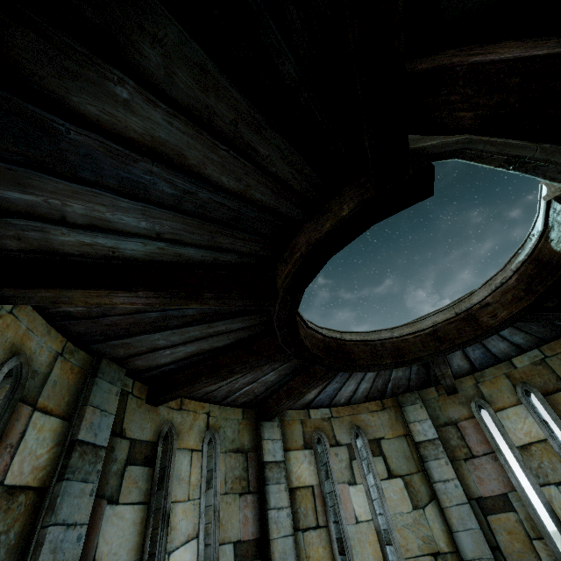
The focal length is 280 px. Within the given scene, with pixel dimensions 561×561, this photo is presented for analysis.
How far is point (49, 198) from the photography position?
2119 mm

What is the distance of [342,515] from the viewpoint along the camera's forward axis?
5.35 meters

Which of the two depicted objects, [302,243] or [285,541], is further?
[285,541]

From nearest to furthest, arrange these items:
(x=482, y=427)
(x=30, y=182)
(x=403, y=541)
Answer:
1. (x=30, y=182)
2. (x=403, y=541)
3. (x=482, y=427)

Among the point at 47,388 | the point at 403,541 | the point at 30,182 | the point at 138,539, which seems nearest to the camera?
the point at 30,182

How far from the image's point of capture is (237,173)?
7.14ft

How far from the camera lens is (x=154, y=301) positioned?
2707 mm

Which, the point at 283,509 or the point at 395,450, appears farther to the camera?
the point at 395,450

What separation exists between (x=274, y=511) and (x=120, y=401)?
3352mm

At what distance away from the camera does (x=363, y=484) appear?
18.9ft

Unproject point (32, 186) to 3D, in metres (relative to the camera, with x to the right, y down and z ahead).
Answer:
(-1.80, -0.68, 2.04)

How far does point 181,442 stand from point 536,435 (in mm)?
6516

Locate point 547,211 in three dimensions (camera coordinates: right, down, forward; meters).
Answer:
(2.93, -0.76, 3.08)

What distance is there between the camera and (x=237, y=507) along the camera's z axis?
4.80m

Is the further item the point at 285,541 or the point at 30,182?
the point at 285,541

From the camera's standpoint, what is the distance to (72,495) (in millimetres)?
2916

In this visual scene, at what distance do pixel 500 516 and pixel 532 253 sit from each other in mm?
4877

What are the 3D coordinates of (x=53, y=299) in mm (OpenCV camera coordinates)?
(-2029, 169, 2512)

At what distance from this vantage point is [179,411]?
4973mm

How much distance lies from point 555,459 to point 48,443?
7738 millimetres

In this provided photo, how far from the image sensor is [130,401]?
13.8ft

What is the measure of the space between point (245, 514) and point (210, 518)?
65 centimetres

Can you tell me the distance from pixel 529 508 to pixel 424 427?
190 cm
